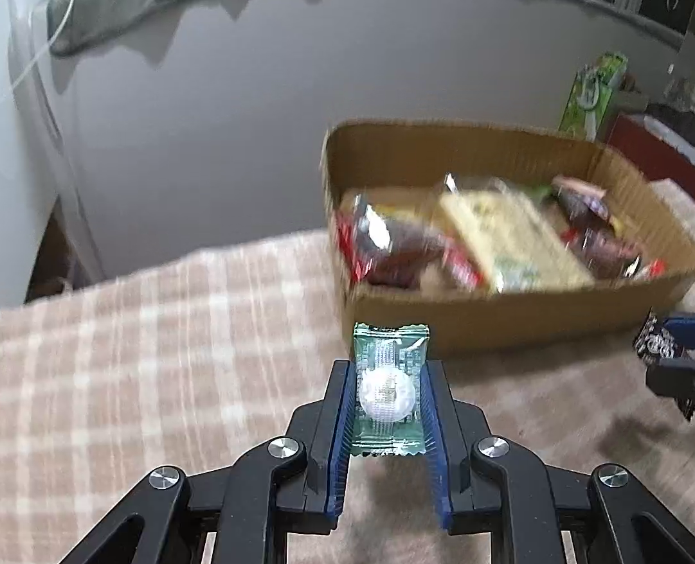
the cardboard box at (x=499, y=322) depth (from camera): 19.1 cm
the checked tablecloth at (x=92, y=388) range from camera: 19.6 cm
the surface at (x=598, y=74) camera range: 68.4 cm
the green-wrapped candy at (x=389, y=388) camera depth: 12.0 cm
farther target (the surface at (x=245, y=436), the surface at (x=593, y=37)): the surface at (x=593, y=37)
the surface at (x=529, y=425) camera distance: 19.2 cm
